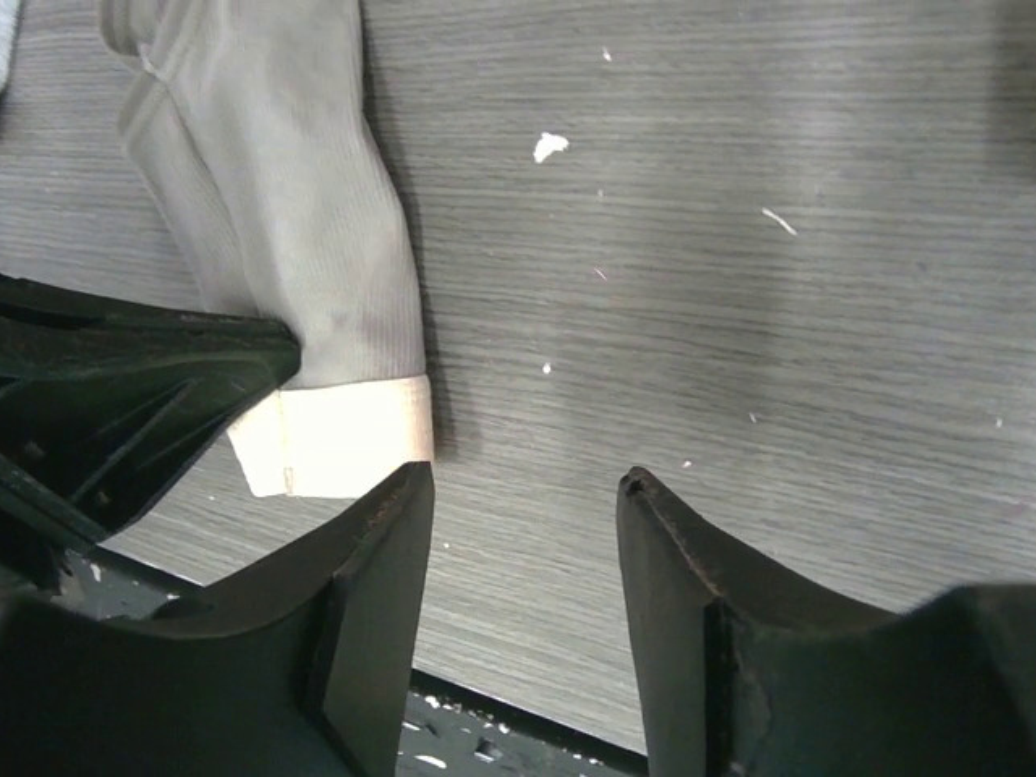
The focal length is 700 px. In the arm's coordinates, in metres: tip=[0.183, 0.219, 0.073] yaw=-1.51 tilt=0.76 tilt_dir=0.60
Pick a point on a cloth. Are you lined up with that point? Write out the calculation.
Cloth: at (248, 146)
Where the gripper would land if lowered vertically: (617, 412)
Error right in the image ≈ -0.112 m
Error up in the image ≈ 0.076 m
Image right, in the arm's axes = (cos(yaw), sin(yaw)) = (cos(-1.51), sin(-1.51)) = (0.061, -0.998)
Image up, in the arm's axes = (-sin(yaw), cos(yaw)) = (0.998, 0.061)
Move = error right * image right + error up * image up = -0.112 * (0.061, -0.998) + 0.076 * (0.998, 0.061) = (0.069, 0.116) m
New position = tip + move = (0.183, 0.219) + (0.069, 0.116) = (0.252, 0.335) m
Length of the move = sqrt(0.069^2 + 0.116^2) = 0.135 m
Lined up (within 0.02 m)? 0.135 >= 0.02, so no
